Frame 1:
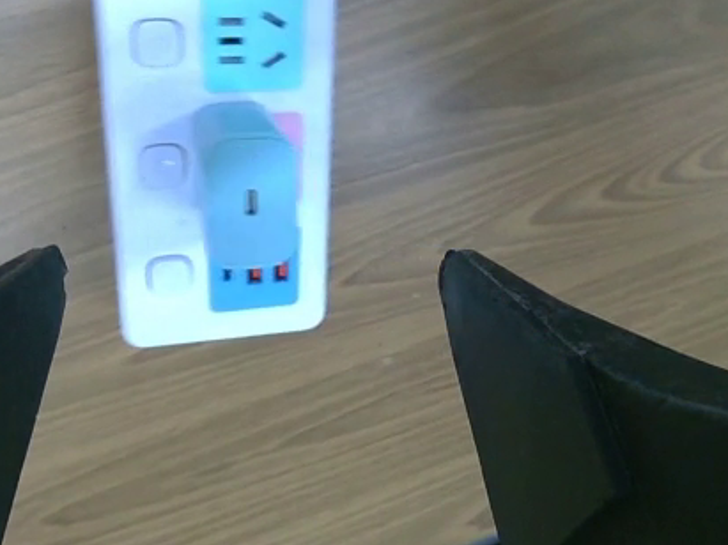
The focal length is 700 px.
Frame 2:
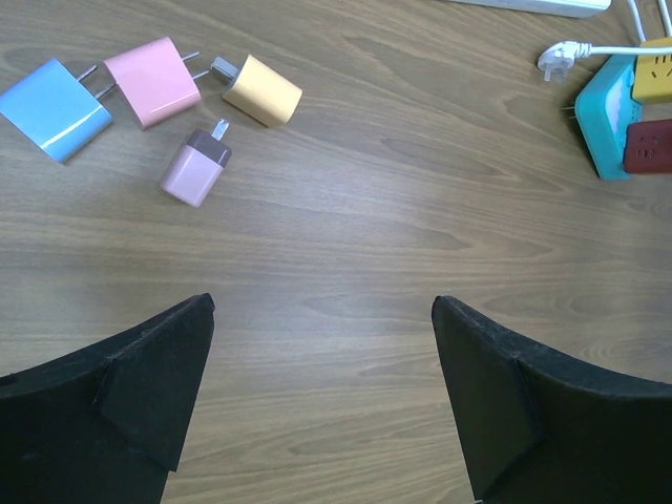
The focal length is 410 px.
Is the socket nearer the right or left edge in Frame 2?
Right
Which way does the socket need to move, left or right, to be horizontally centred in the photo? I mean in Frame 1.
Right
